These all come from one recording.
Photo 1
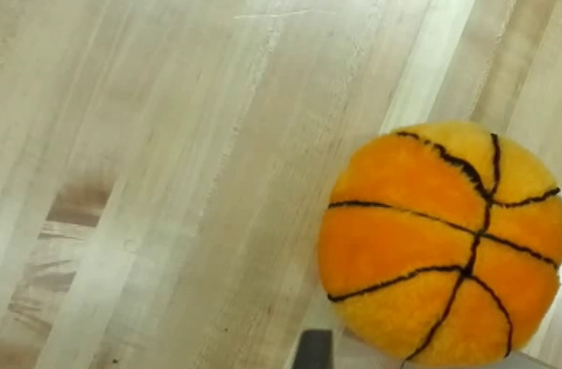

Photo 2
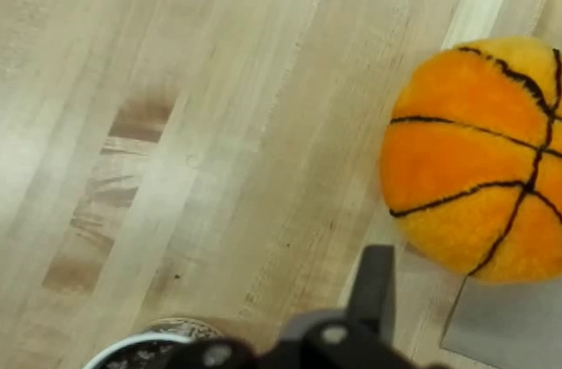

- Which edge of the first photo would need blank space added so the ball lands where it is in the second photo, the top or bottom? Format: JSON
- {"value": "bottom"}
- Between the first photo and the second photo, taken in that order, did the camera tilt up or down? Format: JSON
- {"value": "down"}
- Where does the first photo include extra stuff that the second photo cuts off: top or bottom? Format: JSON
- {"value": "top"}
